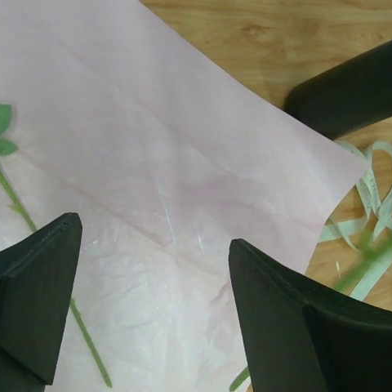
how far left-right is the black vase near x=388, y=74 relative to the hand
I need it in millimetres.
Right by 258 millimetres.
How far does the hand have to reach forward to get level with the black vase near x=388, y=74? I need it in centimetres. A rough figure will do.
28 centimetres.
